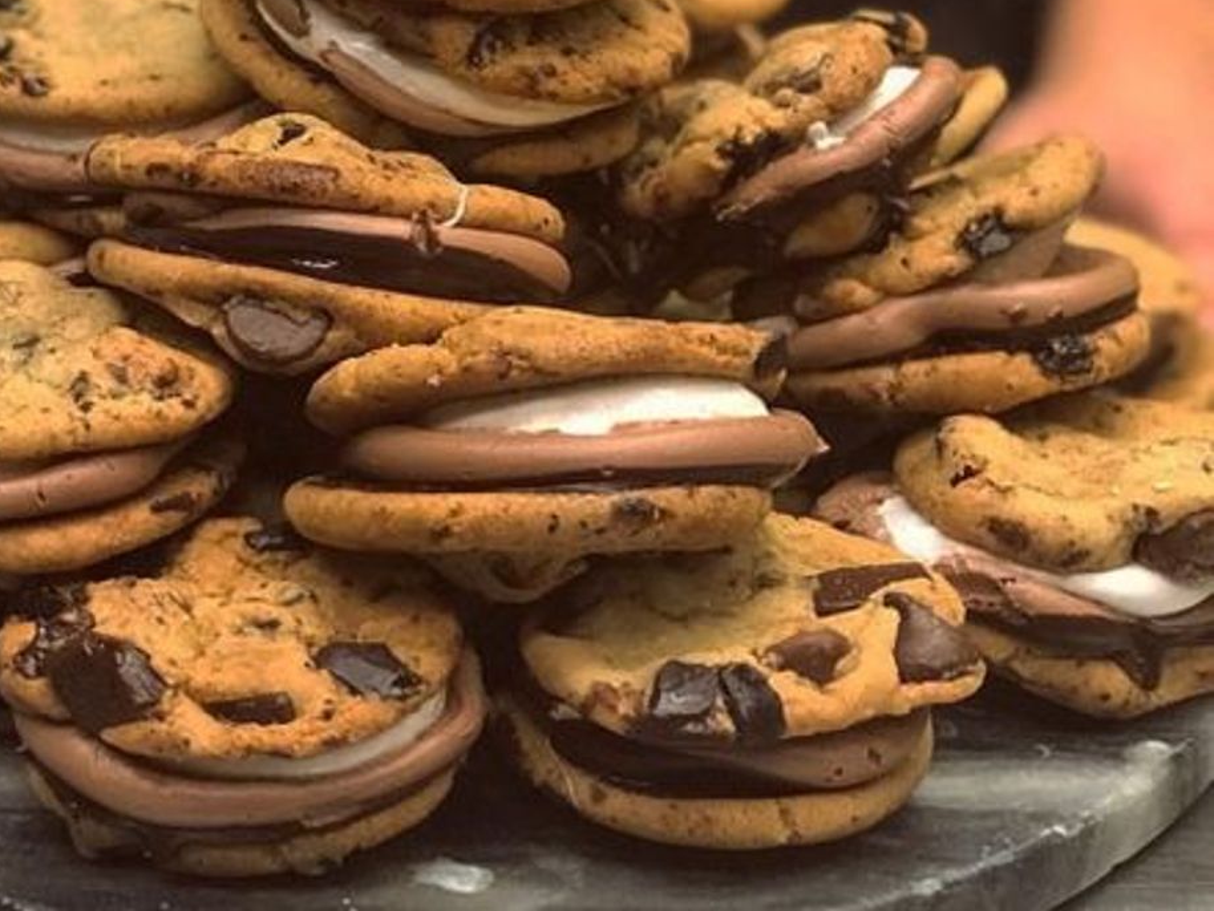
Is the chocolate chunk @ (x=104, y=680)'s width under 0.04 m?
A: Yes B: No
A
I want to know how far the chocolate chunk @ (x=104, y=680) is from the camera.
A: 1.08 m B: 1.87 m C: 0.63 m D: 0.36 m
C
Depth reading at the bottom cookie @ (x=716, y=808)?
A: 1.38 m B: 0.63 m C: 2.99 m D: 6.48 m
B
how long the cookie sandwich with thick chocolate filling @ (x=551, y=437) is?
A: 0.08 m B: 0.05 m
A
